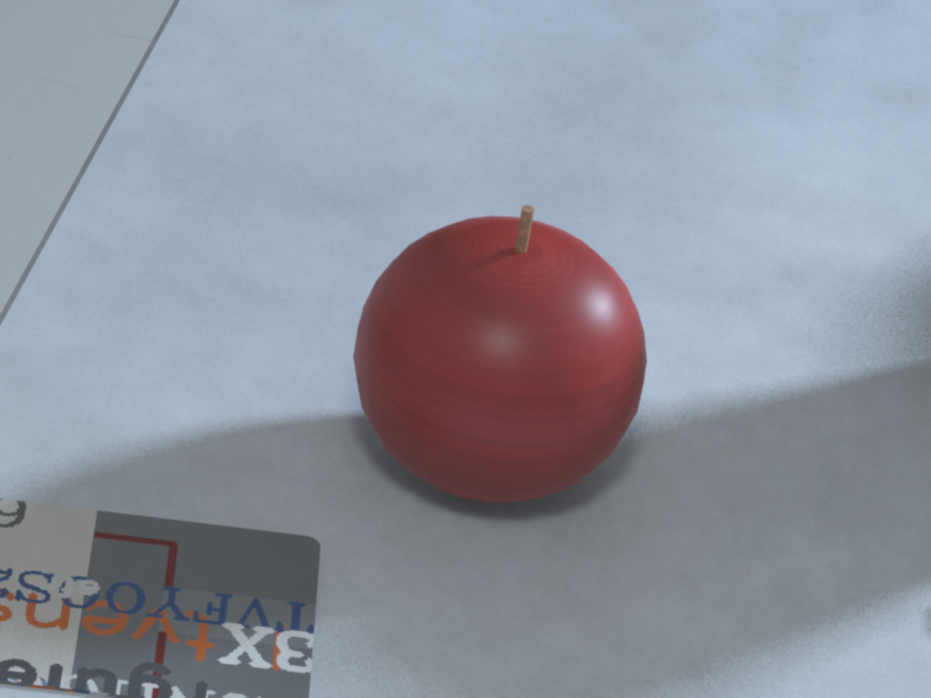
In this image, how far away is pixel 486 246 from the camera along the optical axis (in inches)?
28.41

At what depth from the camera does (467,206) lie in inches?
32.72

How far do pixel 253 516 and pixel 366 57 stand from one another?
183 millimetres

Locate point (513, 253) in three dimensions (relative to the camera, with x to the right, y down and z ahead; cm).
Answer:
(1.0, -1.9, 72.0)

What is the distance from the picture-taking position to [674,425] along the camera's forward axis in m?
0.78

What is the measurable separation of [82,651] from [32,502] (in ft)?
0.15

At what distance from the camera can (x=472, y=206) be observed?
831mm

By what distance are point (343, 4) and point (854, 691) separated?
26.3 cm

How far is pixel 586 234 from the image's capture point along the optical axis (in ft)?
2.72

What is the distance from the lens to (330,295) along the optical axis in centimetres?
79.5

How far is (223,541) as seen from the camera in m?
0.72

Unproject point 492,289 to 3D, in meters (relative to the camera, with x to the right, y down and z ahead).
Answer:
(0.005, -0.012, 0.712)

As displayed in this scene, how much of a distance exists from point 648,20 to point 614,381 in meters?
0.21

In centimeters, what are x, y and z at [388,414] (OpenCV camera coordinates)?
(-1.6, 1.3, 72.2)

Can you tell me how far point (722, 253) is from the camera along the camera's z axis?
2.725 ft

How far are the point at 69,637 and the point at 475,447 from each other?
0.294 feet

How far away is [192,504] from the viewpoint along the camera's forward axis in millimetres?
730

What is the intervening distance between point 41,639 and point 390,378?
8.8 centimetres
